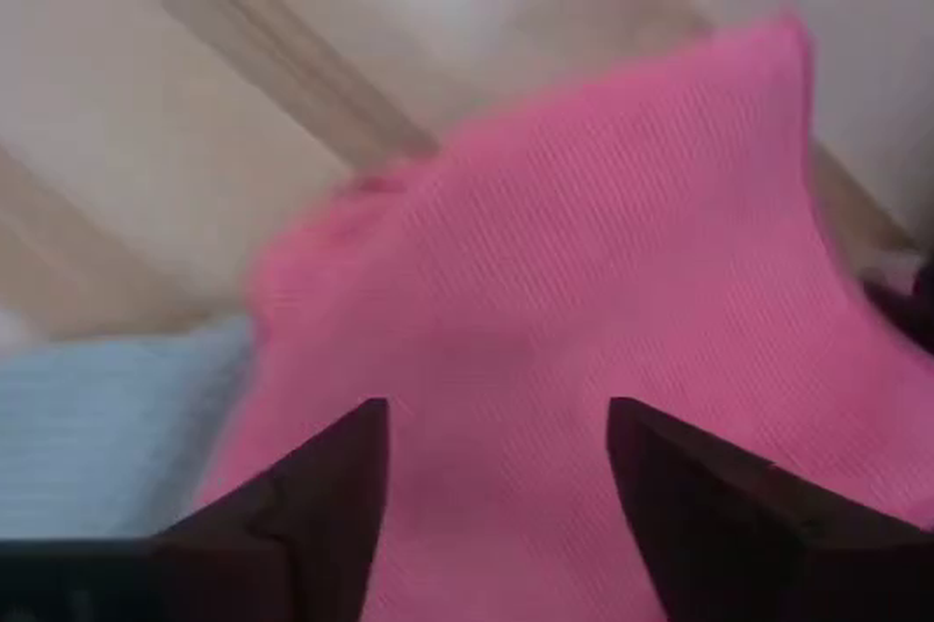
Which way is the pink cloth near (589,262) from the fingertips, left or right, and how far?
1 in to the right
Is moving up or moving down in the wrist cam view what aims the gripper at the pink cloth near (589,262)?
Up
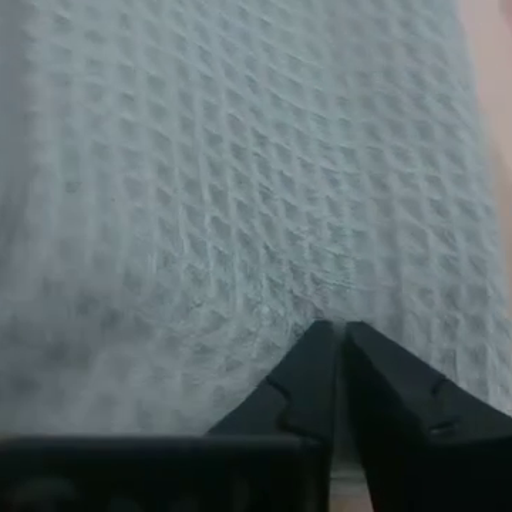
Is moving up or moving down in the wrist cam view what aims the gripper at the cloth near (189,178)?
Up
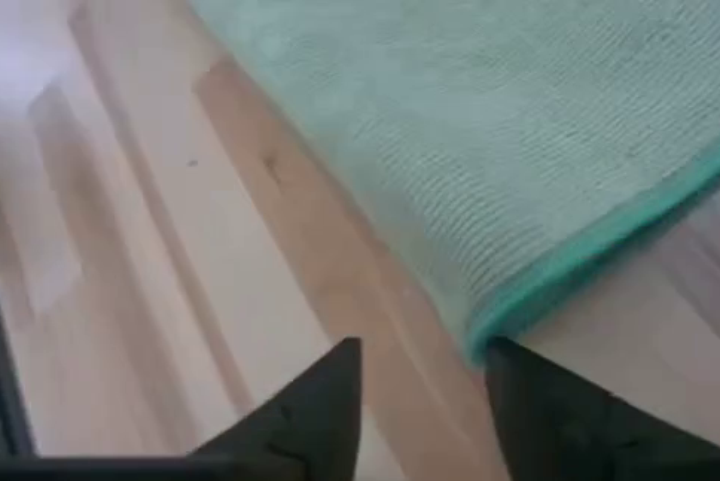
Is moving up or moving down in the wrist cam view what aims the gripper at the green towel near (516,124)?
Up
